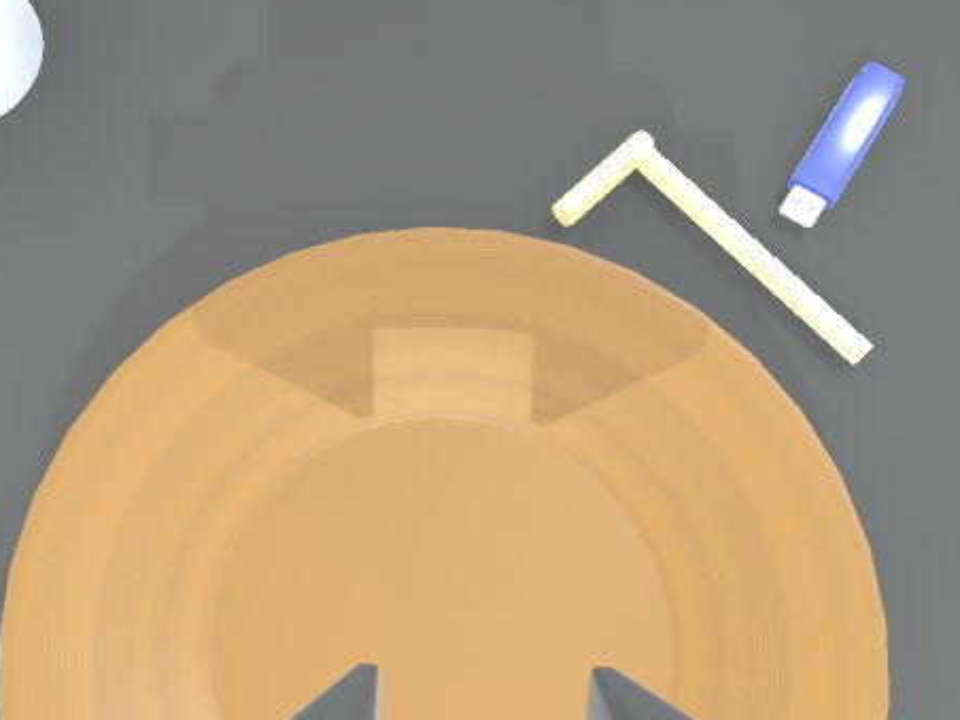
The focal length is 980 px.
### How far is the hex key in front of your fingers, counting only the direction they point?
Still 103 mm.

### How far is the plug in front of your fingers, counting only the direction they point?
Still 114 mm.

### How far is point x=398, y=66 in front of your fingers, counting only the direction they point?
Still 133 mm.

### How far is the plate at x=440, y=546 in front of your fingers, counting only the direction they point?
Still 64 mm.

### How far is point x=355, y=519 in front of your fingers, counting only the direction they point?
Still 68 mm.

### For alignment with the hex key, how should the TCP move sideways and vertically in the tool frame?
The move is 59 mm to the right and 61 mm up.

